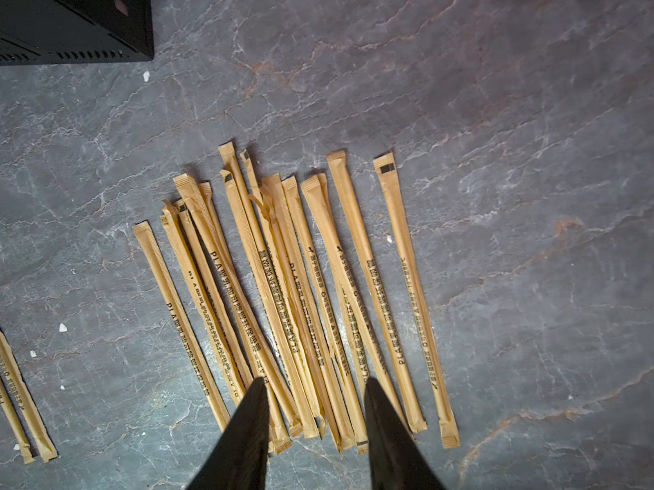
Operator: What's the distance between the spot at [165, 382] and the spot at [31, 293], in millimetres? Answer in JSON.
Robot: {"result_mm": 155}
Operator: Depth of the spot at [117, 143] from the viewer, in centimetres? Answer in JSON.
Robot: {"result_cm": 23.0}
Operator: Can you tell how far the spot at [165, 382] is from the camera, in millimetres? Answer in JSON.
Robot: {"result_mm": 269}
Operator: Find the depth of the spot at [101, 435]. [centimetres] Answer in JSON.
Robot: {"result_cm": 28.6}
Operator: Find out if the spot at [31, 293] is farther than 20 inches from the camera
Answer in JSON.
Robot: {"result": false}
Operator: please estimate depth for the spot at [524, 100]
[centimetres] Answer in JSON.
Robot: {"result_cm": 20.3}
